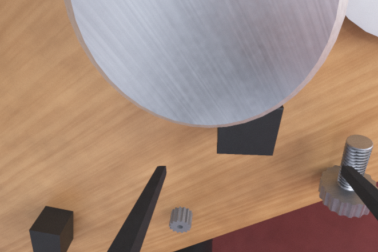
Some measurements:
### how far is the hand from the block at column 251, row 136 at the finger tips
Measure in centimetres. Round it.
About 4 centimeters.

### how much sideways and how much vertical for the gripper to target the gear at column 180, row 219
Measure in centimetres. Round it.
Left by 6 centimeters; down by 13 centimeters.

### How much up or down, in gripper terms, separates the jaws' aim from the bolt at column 337, row 185? Measure in centimetres. Round it.
Down by 6 centimeters.

### How far should the end effector advance along its axis to be level with the gear at column 180, row 219? Measure in centimetres. Round it.
About 9 centimeters.

### Tell me how far into the scene the bolt at column 337, row 185 sits, measured from the camera. Measure in centimetres. Round it.
About 22 centimeters.

